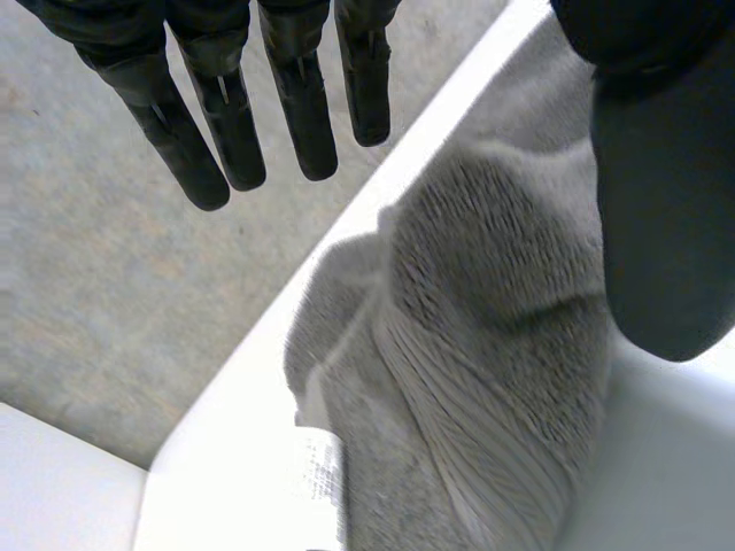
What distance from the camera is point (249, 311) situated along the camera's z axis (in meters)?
0.670

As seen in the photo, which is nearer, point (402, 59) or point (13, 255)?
point (13, 255)

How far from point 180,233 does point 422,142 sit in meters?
0.350

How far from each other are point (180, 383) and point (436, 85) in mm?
599

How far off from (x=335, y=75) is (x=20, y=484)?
63.2 cm

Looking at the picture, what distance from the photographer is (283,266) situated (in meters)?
0.674

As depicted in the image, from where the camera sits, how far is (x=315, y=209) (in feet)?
2.219

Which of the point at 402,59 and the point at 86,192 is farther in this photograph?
the point at 402,59

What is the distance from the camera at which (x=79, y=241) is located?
0.578 m

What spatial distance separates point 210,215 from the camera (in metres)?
0.626

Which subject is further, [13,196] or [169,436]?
[169,436]

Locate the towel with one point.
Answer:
(482, 343)

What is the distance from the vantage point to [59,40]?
53.2 centimetres

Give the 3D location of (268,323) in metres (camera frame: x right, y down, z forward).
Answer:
(-0.137, 0.060, 0.617)

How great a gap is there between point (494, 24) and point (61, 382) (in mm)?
824

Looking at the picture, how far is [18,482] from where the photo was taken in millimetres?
476

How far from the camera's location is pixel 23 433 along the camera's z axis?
0.545m

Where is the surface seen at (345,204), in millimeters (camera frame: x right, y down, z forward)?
(-36, -114, 691)
